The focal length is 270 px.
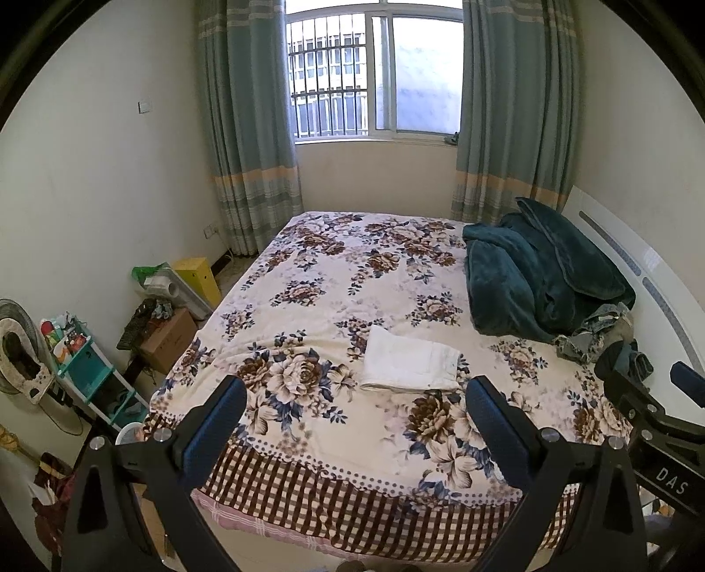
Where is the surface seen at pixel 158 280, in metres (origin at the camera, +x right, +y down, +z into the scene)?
(-0.981, -0.072, 1.082)

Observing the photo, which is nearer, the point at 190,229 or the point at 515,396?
the point at 515,396

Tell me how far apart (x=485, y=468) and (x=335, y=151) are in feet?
5.589

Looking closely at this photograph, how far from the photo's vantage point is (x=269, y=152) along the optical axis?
4.839 ft

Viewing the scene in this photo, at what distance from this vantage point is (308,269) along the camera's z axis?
1.106 meters

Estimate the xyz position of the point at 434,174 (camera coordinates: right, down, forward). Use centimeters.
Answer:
(48.0, -72.8, 145.5)

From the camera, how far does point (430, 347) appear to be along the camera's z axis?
75.6 centimetres

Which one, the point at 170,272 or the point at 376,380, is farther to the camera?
the point at 170,272

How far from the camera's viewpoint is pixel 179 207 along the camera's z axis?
1384mm

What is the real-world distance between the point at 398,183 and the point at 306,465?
1.542 metres

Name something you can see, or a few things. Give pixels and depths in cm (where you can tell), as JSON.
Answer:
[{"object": "yellow bin", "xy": [198, 280], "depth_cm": 138.3}, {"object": "flowered bedspread", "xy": [335, 286], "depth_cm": 100.8}, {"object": "teal shelf", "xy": [88, 370]}]

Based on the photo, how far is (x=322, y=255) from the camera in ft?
3.874

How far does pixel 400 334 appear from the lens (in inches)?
32.12

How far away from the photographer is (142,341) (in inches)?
41.14

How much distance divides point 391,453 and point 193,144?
1948mm

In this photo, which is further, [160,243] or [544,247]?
[160,243]

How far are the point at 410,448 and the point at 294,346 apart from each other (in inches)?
17.38

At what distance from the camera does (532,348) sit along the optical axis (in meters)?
0.724
